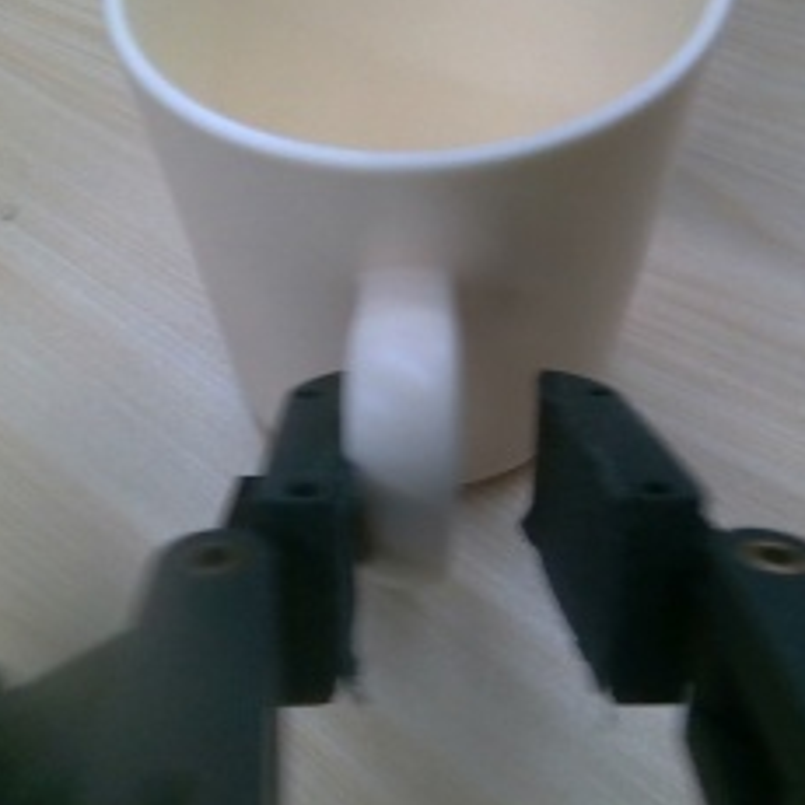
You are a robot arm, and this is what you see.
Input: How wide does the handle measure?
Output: 12 mm
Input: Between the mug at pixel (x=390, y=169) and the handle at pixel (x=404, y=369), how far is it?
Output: 20 mm
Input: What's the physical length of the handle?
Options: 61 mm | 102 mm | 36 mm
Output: 36 mm
